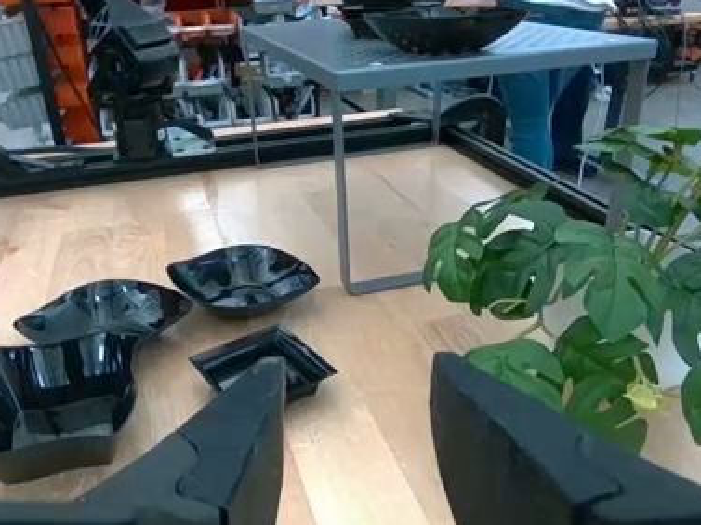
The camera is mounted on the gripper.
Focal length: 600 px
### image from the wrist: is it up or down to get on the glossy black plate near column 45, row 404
down

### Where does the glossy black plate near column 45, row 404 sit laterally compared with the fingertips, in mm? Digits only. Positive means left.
+148

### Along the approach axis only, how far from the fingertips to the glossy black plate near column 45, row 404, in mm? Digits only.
188

